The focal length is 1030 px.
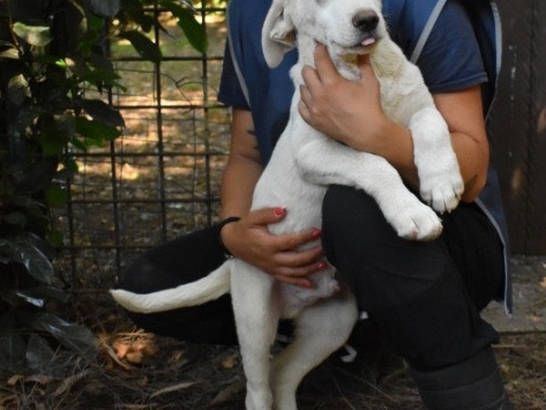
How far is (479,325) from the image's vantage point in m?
2.27

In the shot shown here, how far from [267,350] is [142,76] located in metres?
4.77

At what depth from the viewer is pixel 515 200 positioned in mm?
3720

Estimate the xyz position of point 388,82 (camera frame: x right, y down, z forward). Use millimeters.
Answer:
(258, -273, 2291)

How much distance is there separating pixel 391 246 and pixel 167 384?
1.13 meters

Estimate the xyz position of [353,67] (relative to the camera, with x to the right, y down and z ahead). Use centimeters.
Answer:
(18, -30, 225)

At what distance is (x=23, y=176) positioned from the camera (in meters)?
2.91

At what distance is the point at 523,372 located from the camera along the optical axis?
2953mm

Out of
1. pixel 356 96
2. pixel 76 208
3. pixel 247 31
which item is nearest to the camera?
pixel 356 96

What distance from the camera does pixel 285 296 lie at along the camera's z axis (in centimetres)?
252

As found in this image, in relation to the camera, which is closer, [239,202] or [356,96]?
[356,96]

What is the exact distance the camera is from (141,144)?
5.27 meters

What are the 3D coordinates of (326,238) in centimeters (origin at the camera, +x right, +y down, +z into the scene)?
(12, 7, 226)

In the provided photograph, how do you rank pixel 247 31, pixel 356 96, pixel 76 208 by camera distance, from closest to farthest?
pixel 356 96 → pixel 247 31 → pixel 76 208

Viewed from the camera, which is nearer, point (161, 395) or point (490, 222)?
point (490, 222)

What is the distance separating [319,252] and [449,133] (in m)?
0.41

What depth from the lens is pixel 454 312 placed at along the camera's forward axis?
7.17 feet

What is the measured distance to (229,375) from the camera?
3.06 meters

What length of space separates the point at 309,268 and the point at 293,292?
128mm

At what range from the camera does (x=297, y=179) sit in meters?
2.38

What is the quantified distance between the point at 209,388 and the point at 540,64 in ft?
5.43

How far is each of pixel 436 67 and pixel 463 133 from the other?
17 centimetres

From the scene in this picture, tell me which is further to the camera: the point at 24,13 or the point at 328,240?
the point at 24,13
